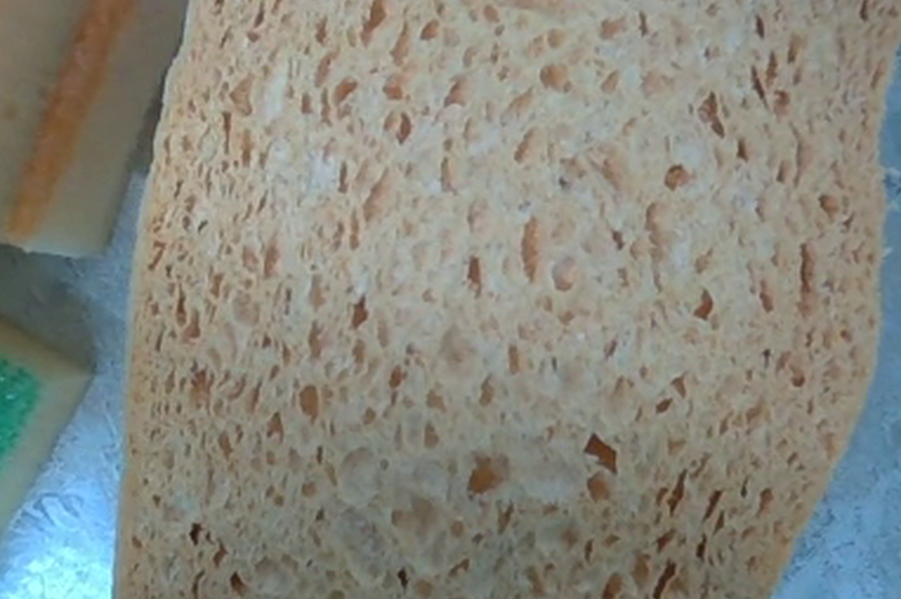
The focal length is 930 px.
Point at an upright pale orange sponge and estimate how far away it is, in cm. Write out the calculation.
Pixel: (515, 288)
Endpoints: (132, 279), (877, 347)
Apparent size = √((877 − 132)² + (347 − 279)²) = 748 px
Real size ≈ 6.4 cm
Distance from the camera = focal length × real size ÷ apparent size = 930 × 6.4 ÷ 748 = 8.0 cm
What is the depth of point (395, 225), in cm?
7.4
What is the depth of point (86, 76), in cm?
10.6
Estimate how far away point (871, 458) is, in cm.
14.3
